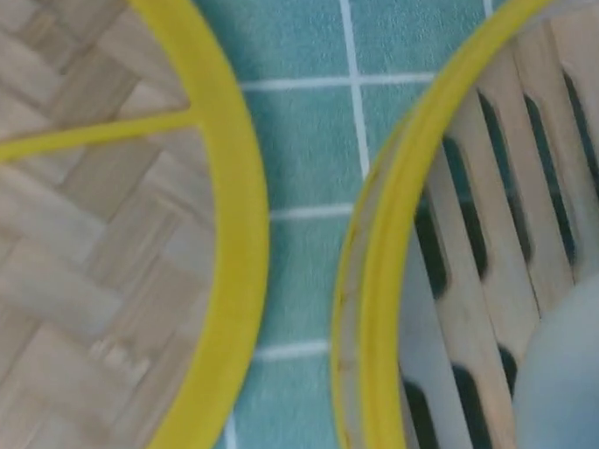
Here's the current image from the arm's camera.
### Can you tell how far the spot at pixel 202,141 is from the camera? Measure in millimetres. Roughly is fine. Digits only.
220

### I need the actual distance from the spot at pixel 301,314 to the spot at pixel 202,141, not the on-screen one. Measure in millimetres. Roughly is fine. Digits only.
58

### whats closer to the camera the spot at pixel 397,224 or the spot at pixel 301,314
spot at pixel 397,224

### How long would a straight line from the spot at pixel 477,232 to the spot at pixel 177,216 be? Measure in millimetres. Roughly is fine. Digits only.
82

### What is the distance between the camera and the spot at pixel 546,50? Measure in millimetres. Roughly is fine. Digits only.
229

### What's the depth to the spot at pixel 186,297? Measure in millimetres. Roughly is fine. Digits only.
213

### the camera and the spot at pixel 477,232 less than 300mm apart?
yes

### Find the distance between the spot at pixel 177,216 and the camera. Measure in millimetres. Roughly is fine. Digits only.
215

